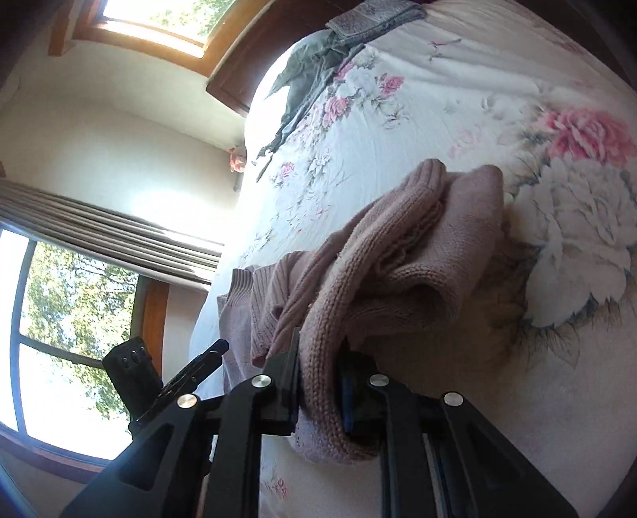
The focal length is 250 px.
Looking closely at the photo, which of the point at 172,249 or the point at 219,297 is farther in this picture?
the point at 172,249

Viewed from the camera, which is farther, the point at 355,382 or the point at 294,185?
the point at 294,185

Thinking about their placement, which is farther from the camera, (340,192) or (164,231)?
(164,231)

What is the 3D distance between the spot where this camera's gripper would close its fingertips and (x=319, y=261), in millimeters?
134

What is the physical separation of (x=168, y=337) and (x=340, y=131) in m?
1.425

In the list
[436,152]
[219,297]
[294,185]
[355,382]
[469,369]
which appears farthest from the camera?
[294,185]

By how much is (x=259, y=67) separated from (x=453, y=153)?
1.508m

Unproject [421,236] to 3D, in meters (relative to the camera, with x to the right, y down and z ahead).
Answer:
(0.056, -0.019, 0.124)

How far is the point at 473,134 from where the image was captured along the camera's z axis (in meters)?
0.253

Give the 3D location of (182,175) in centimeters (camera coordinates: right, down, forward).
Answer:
(-106.2, -75.0, 159.3)

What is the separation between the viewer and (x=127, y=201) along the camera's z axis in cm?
120.6

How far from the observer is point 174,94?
4.132ft

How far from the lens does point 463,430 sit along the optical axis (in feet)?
0.156

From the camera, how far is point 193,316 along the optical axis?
1.400m

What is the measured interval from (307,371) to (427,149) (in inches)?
16.16

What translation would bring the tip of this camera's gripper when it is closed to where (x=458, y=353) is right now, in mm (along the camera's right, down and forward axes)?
(108, 28, 30)

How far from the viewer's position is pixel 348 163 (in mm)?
538

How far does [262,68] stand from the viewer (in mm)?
1121

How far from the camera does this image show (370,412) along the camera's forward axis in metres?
0.064

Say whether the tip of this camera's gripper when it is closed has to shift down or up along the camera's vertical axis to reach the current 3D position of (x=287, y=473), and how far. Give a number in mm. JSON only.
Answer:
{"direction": "down", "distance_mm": 211}

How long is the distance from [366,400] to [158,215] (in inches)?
67.99

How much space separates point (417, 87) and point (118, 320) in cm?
181.5

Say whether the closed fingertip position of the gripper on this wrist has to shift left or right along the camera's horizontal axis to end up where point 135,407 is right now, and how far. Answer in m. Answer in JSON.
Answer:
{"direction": "left", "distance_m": 0.207}

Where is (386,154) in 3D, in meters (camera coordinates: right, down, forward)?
(0.138, -0.236, 0.440)

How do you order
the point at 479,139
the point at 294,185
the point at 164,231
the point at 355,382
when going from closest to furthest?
the point at 355,382 → the point at 479,139 → the point at 294,185 → the point at 164,231

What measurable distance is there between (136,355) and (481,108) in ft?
2.018

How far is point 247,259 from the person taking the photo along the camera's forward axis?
2.422ft
